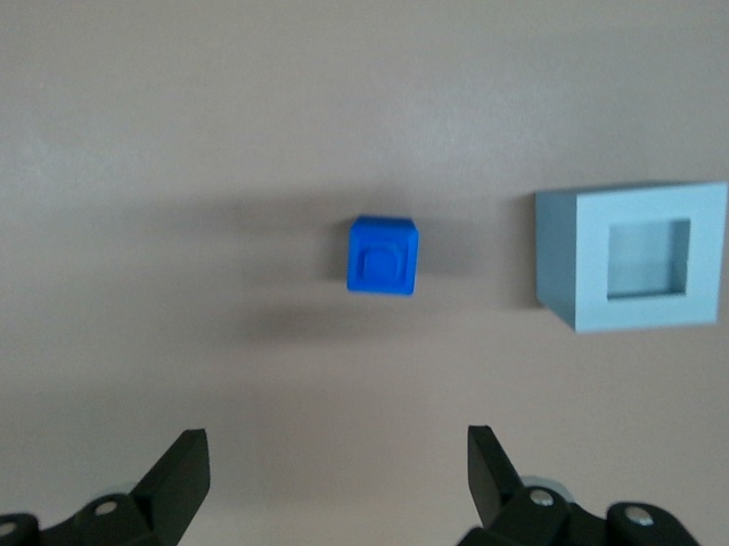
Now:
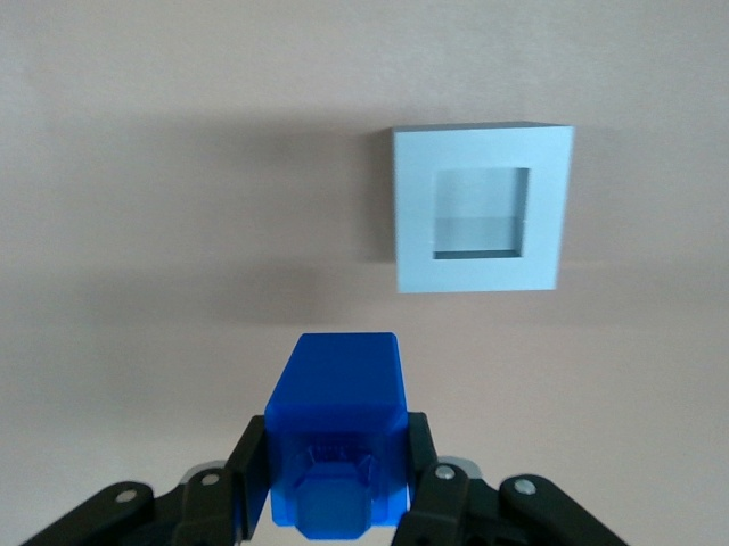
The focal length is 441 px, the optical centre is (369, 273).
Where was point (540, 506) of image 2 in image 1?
on the gripper
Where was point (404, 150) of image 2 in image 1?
[583, 209]
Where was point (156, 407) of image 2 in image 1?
[312, 458]
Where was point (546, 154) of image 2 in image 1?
[703, 206]
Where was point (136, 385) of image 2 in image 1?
[294, 437]
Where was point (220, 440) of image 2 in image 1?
[370, 489]
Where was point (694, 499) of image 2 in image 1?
out of view
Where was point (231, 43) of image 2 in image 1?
[399, 133]
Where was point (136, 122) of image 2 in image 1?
[313, 200]
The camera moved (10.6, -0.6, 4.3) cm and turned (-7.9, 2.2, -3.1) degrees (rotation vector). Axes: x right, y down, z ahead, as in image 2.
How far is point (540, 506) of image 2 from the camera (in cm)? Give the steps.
Same point in image 1: it moves with the camera, so can't triangulate
Depth by eye ≈ 9.4 cm
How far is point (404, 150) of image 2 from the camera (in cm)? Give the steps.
Same point in image 1: (583, 209)
Lens distortion: small
Corrected for the turn = (583, 209) rotated by (7.9, -2.2, 3.1) degrees = (573, 159)
Parallax in x = 573 - 404 = 169 px
Pixels from centre = 573 - 369 = 204 px
Depth = (focal length × move right - pixels from centre × move ahead) / parallax = (441 × 10.6 - 204 × 4.3) / 169 = (4674.6 - 877.2) / 169 = 3797.4 / 169 = 22.5 cm
